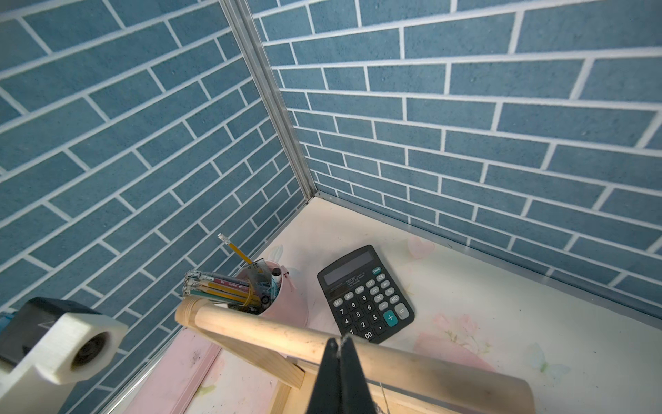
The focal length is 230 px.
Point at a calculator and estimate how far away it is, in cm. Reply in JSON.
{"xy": [369, 305], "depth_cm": 39.2}
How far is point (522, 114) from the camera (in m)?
0.269
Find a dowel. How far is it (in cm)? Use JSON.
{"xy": [486, 391], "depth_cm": 11.5}
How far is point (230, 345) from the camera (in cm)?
22.3
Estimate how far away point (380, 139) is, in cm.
42.3
